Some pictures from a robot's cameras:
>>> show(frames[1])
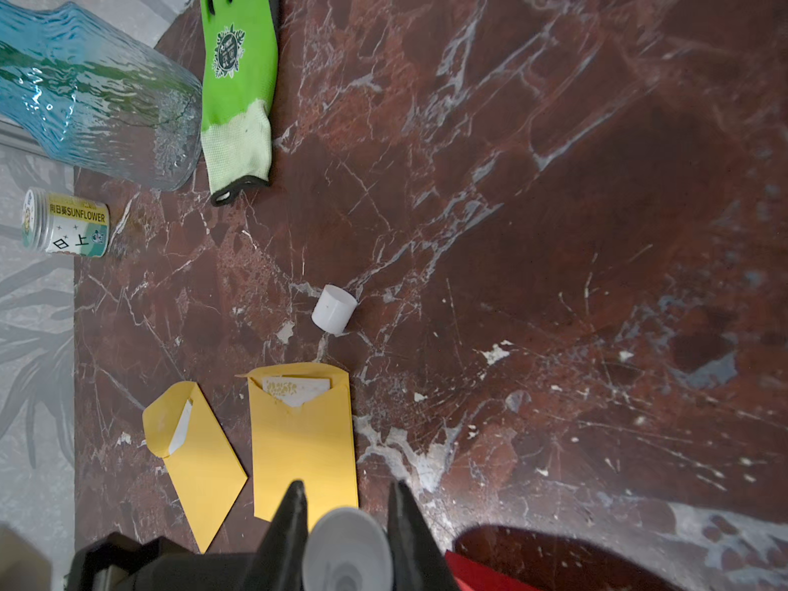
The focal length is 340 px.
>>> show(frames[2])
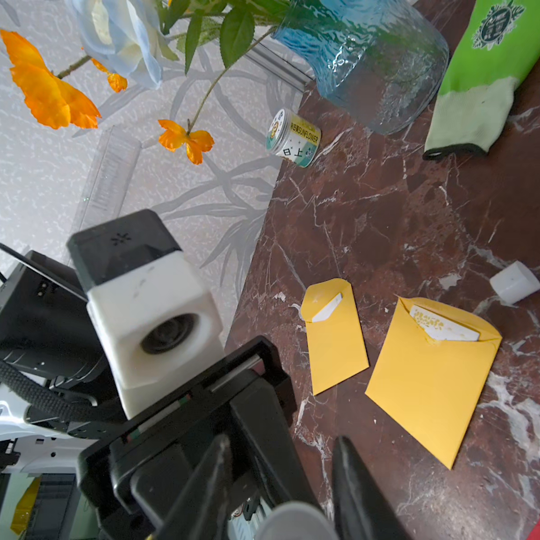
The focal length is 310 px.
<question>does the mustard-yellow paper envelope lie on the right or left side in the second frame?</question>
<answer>right</answer>
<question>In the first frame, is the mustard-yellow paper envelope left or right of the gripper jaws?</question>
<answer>left</answer>
